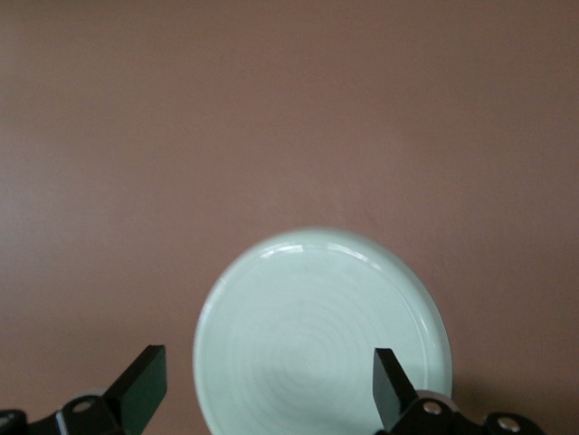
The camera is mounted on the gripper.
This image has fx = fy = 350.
Prompt: Looking at this photo, is the spot at (403,49) farther from the camera than the spot at (428,386)?
Response: yes

Prompt: In the actual world, the spot at (92,103) is how far from the spot at (548,249) (centimeters)? Tell me briefly.
Response: About 42.0 cm apart.

Prompt: Less than 40 cm between the lens and the pale green plate seen at (322,335)?
Response: yes

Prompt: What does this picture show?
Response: It shows an empty pale plate on a plain brownish surface, with a gripper's two dark fingers at the bottom edge.

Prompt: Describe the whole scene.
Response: A round, pale, glossy plate with nothing on it rests on a plain brownish-pink surface. The two dark fingers of a gripper reach in from the bottom of the view, and the right one overlaps the plate.

